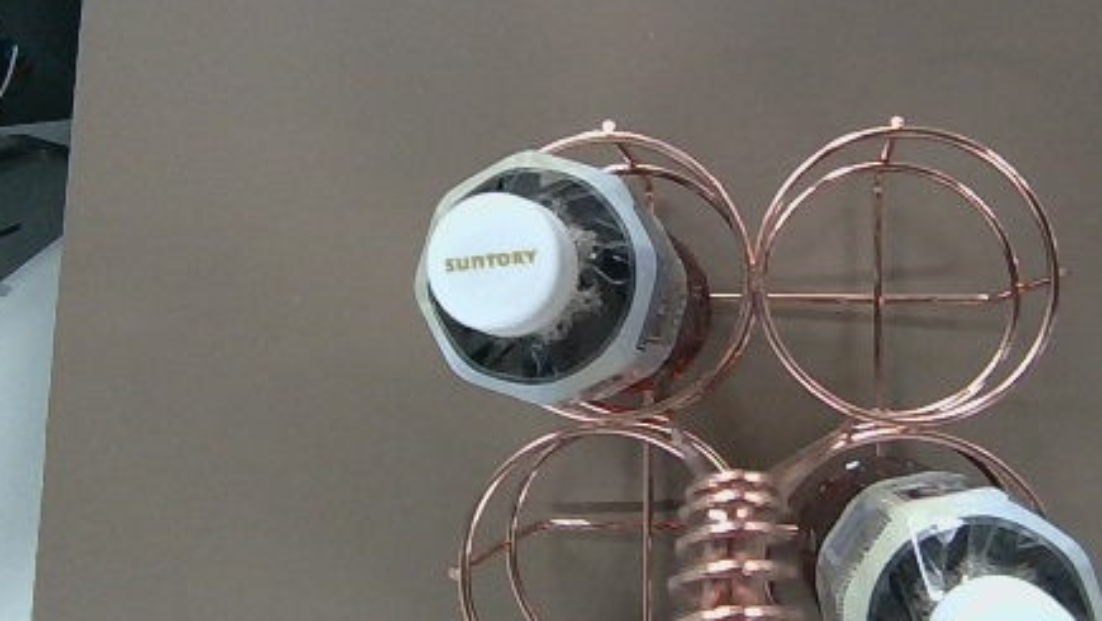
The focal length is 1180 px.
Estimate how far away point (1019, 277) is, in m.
0.45
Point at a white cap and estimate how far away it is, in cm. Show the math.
Pixel: (500, 257)
Opposite edges: (426, 264), (576, 264)
Apparent size = 576 - 426 = 150 px
Real size ≈ 3.3 cm
Distance from the camera = focal length × real size / apparent size = 1180 × 3.3 / 150 = 26.0 cm
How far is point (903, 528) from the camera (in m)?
0.28
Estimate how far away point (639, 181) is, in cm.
46.5
